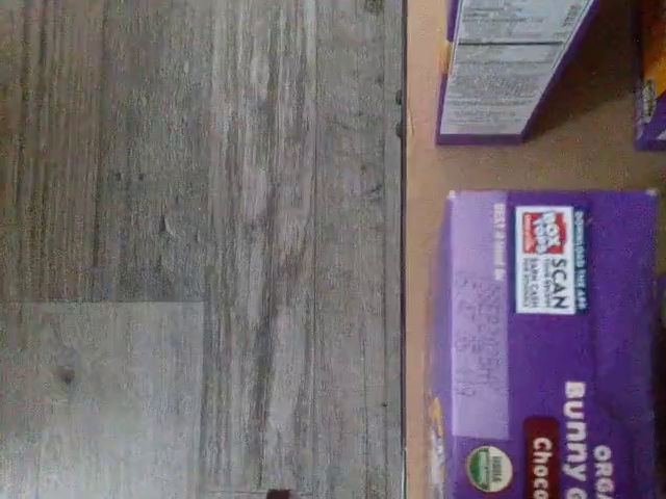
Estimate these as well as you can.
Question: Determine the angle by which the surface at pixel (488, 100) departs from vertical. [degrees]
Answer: Around 1°.

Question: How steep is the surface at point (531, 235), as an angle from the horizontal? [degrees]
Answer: Around 2°.

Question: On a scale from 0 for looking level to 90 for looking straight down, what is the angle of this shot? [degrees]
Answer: Around 78°.

